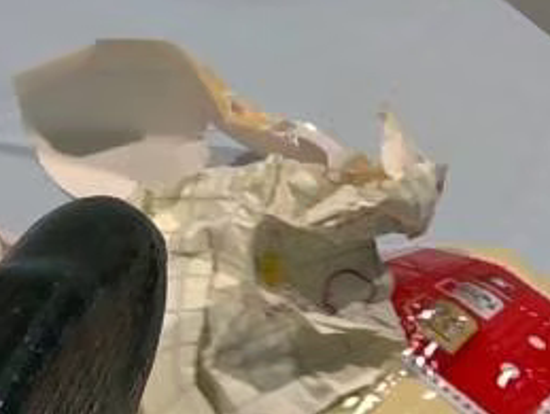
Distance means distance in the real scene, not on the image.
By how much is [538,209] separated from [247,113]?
0.186 m

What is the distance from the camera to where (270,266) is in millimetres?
241

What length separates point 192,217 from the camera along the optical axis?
0.833 feet

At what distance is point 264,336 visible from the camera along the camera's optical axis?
8.89 inches

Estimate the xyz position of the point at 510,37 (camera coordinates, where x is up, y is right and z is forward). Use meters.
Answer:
(0.153, 0.213, 0.752)

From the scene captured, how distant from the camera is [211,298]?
23.2cm

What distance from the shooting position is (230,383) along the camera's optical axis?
22.1cm

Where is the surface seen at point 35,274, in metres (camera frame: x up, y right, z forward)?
(-0.006, -0.021, 0.078)

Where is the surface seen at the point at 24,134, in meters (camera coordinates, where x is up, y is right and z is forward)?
(0.030, -0.102, 0.367)

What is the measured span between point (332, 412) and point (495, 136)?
1.062ft

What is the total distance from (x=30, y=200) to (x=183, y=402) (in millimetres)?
133

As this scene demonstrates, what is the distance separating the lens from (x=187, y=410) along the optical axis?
8.57 inches

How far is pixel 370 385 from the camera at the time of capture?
23.4 cm

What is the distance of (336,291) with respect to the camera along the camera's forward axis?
0.241m

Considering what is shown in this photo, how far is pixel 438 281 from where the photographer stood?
0.907 feet
